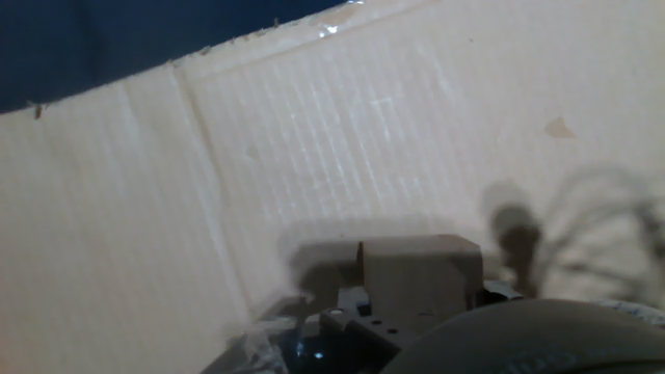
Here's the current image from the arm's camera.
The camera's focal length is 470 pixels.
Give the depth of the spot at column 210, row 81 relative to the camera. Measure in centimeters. 26.0 cm
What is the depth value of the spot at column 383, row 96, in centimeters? 26.4 cm
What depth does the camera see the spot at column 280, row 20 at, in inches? 10.3 in
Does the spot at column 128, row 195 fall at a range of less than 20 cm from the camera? No
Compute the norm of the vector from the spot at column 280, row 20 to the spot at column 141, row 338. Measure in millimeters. 191 mm
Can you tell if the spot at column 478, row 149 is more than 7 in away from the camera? Yes
